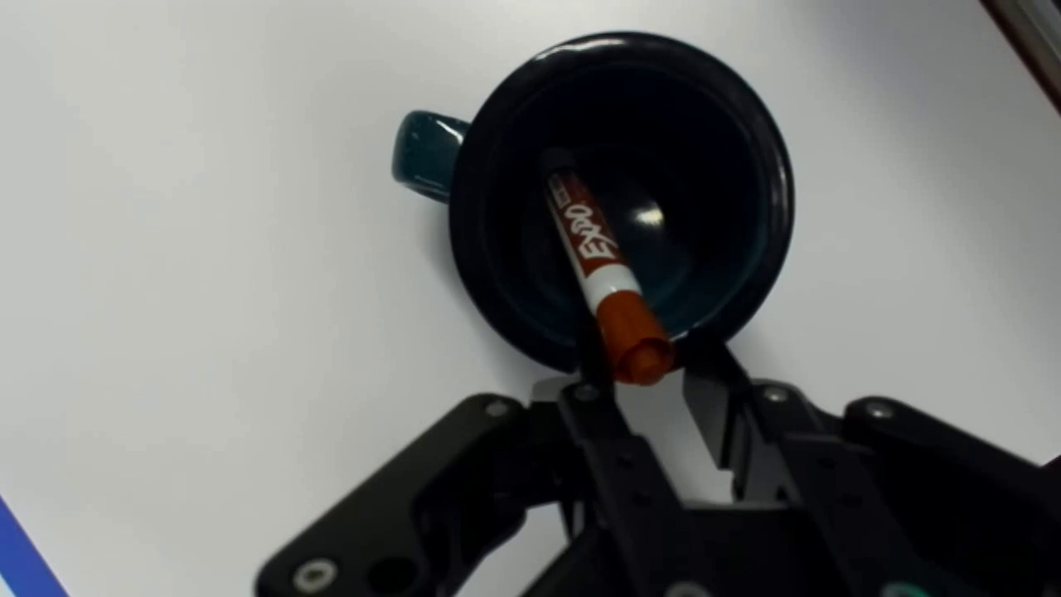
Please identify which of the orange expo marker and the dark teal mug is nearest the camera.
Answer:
The orange expo marker and the dark teal mug differ in depth, and the closer of them is the orange expo marker.
